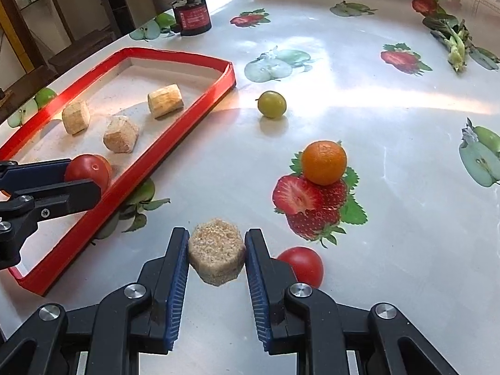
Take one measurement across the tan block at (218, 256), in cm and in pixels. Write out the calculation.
Actual size ≈ 2.5 cm
Endpoints: (206, 222), (228, 282)
Apparent size = √((228 − 206)² + (282 − 222)²) = 64 px
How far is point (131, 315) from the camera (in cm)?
6.7
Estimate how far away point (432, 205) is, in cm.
17.6
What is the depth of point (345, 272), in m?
0.164
